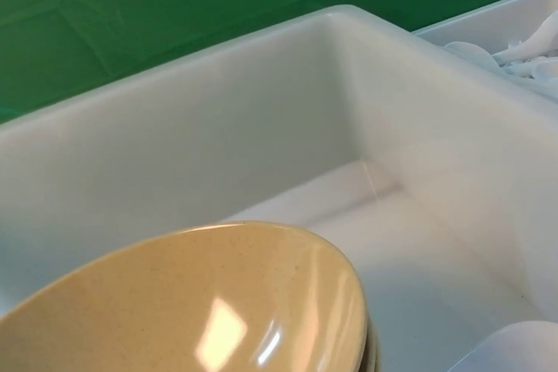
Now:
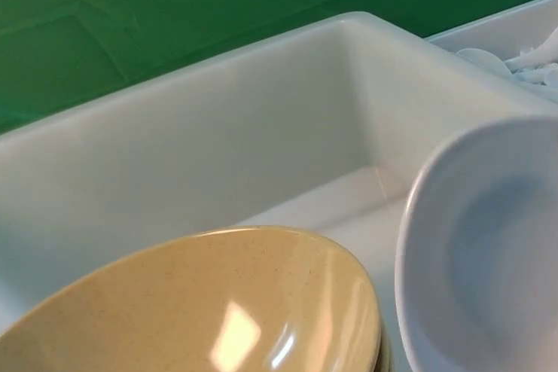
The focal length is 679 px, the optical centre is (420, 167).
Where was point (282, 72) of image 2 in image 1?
[269, 66]
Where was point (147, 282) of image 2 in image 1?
[132, 278]
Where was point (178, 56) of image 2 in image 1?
[163, 50]
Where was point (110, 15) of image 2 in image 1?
[93, 9]
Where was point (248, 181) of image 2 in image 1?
[236, 176]
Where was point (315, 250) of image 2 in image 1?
[301, 245]
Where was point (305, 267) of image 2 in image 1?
[291, 263]
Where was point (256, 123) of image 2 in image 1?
[243, 117]
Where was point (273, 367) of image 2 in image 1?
[260, 363]
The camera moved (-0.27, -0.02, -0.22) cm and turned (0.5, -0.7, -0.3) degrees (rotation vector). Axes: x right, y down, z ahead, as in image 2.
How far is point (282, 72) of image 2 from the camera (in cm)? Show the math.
Same point in image 1: (269, 66)
Lens distortion: small
With the camera's turn undone = (269, 66) rotated by (-0.5, 0.7, 0.3) degrees = (278, 72)
Parallax in x = 278 − 282 = -4 px, too small to triangulate
Depth ≈ 58.8 cm
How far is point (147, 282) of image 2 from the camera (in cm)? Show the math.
Same point in image 1: (132, 278)
Lens distortion: small
With the camera's turn undone = (132, 278) rotated by (-0.5, 0.7, 0.3) degrees = (141, 282)
Parallax in x = 141 − 147 = -6 px, too small to triangulate
Depth ≈ 40.0 cm
